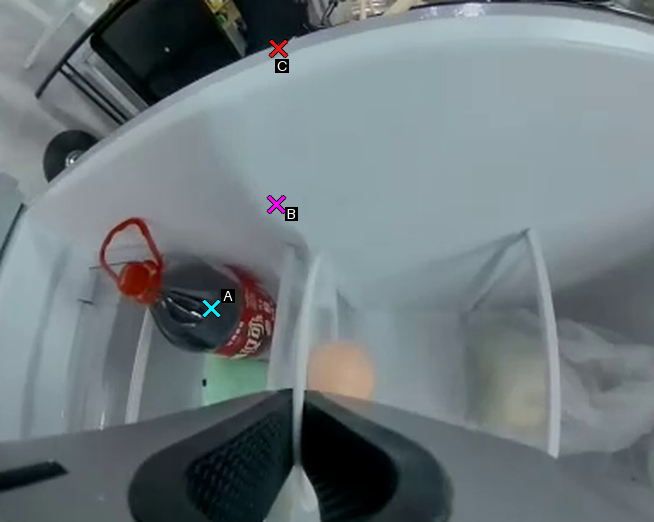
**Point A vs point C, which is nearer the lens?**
point C

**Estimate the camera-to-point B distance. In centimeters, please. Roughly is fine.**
about 18 cm

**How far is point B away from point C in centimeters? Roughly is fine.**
about 10 cm

